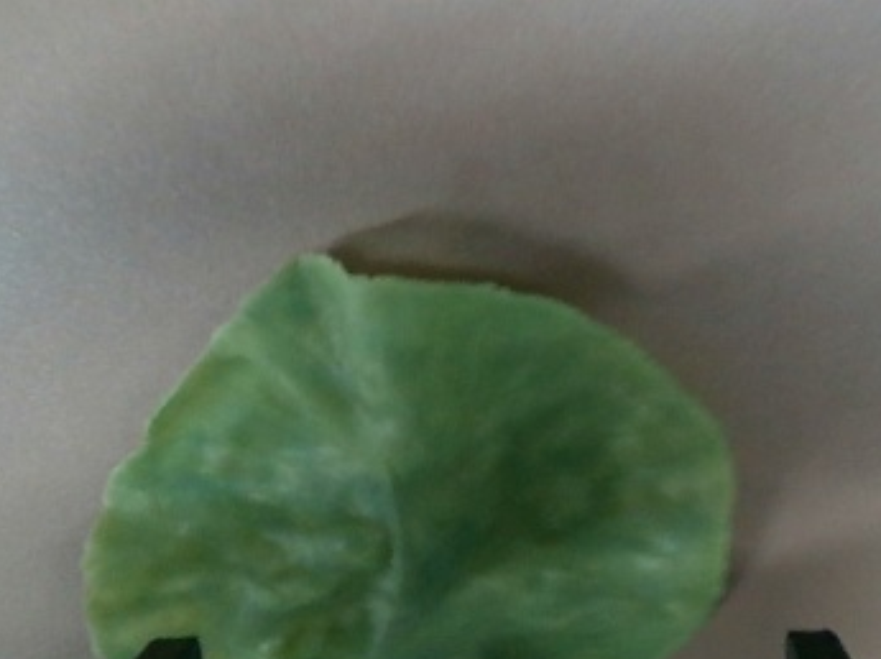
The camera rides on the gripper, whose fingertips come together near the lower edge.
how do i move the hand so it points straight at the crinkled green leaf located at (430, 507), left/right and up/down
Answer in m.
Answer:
0.013 metres to the left, then 0.019 metres up
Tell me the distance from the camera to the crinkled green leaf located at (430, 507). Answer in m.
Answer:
0.175 metres
